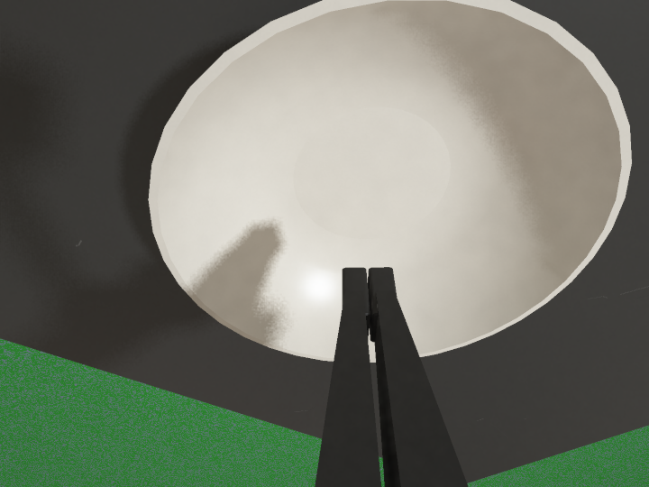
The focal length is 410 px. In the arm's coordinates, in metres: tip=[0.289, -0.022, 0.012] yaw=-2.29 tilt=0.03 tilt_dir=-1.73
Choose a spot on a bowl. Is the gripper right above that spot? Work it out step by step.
Bowl: at (390, 169)
Spot straight below the gripper: (352, 169)
Offset right in the picture ≈ 0.018 m
Offset up in the picture ≈ 0.000 m
Picture right, in the arm's axes = (cos(yaw), sin(yaw)) = (cos(-2.29), sin(-2.29)) = (-0.659, -0.752)
Picture up, in the arm's axes = (-sin(yaw), cos(yaw)) = (0.752, -0.659)
Move = offset right * picture right + offset up * picture up = 0.018 * (-0.659, -0.752) + 0.000 * (0.752, -0.659) = (-0.012, -0.014) m
Goal = tip + move = (0.289, -0.022) + (-0.012, -0.014) = (0.277, -0.036) m
Length of the move = sqrt((-0.012)^2 + (-0.014)^2) = 0.018 m
Lined up (within 0.02 m)? 0.018 < 0.02, so yes
